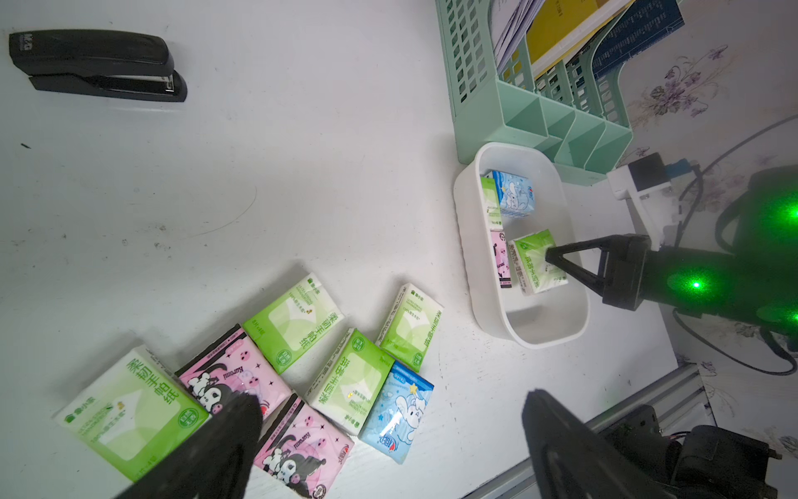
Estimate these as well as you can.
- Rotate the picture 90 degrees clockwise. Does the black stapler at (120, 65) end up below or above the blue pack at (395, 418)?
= above
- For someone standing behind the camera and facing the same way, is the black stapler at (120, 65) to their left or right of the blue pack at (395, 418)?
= left
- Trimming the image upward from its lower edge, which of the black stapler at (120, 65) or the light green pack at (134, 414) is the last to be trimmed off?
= the black stapler
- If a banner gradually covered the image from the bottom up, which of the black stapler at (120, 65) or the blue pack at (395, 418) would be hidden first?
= the blue pack
